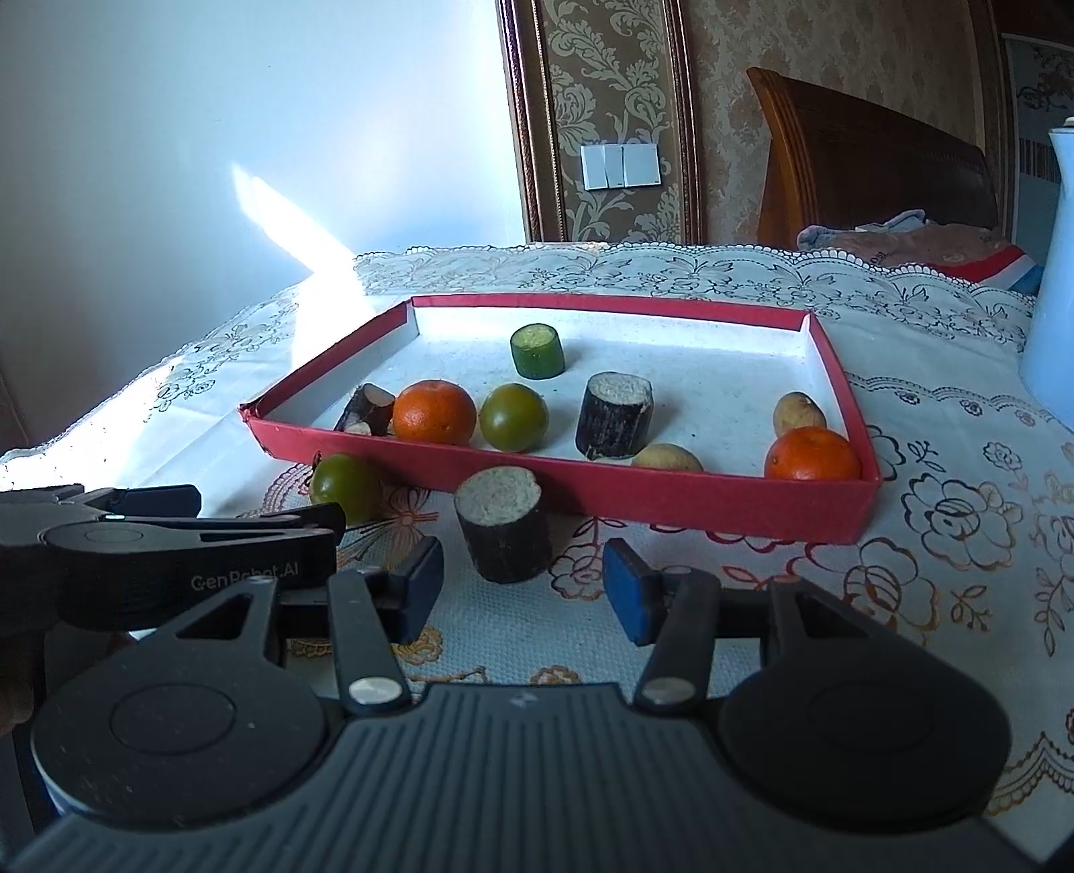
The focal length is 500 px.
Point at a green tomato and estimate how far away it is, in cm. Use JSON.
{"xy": [512, 416], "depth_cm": 24.1}
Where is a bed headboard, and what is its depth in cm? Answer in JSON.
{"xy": [848, 162], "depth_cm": 98.7}
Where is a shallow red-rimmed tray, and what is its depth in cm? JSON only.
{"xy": [717, 364], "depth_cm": 30.7}
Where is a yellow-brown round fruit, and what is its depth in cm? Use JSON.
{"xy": [796, 410], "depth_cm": 21.3}
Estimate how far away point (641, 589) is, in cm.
9.5
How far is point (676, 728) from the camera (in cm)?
4.9
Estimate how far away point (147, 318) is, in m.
0.760
